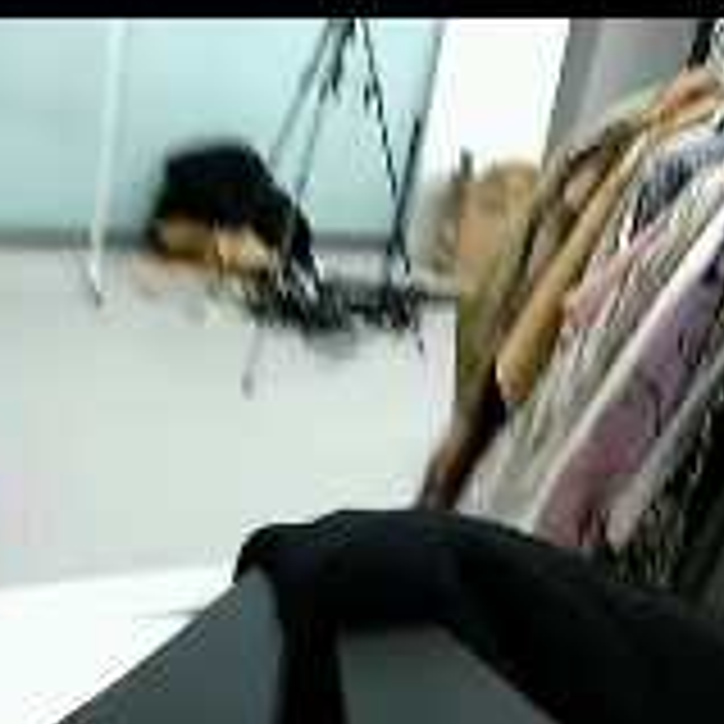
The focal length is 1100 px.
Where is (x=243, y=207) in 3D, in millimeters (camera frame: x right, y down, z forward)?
(-306, -401, 2839)

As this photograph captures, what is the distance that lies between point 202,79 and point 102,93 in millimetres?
252

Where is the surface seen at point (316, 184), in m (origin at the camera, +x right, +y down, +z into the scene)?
(-0.119, -0.462, 2.873)

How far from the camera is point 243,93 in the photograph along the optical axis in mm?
2777

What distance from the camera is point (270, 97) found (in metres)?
2.816

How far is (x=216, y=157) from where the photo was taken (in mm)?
2782

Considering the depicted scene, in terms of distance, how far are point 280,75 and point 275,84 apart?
0.98 inches

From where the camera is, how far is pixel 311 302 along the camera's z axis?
2826 mm

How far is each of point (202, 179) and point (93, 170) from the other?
0.279 metres

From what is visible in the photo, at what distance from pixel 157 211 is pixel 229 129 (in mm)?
279

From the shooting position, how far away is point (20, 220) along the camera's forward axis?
8.680 feet

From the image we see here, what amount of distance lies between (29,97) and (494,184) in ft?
4.071

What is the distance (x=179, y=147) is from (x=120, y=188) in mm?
182

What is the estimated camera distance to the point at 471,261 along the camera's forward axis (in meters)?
3.093

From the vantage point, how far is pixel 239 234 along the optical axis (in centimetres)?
284.5

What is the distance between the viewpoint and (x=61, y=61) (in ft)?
8.335

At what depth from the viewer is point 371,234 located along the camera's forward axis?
3005mm

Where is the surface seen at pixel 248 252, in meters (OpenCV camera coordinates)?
(-0.296, -0.284, 2.846)
